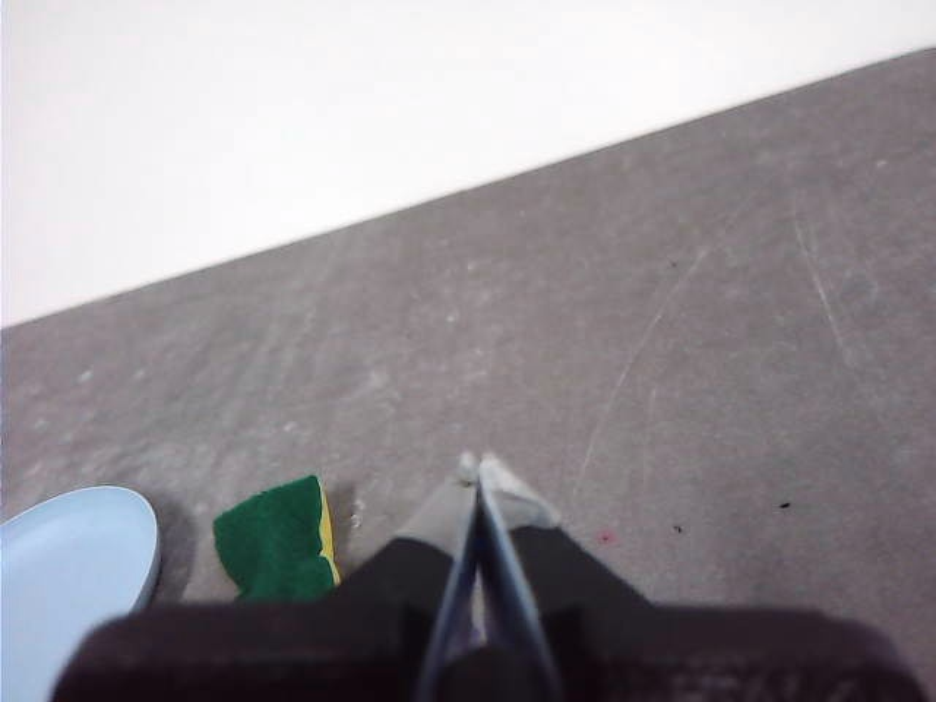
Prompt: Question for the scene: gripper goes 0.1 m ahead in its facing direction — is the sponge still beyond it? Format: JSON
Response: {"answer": true}

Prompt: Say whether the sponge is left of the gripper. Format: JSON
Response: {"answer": true}

